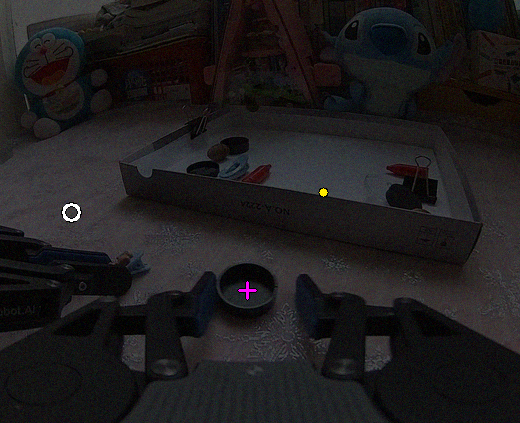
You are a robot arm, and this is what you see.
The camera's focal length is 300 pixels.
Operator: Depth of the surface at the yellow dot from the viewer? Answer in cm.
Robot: about 26.6 centimetres
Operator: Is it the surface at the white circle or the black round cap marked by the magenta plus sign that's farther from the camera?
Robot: the surface at the white circle
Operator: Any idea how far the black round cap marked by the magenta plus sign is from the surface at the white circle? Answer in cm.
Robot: about 20.9 centimetres
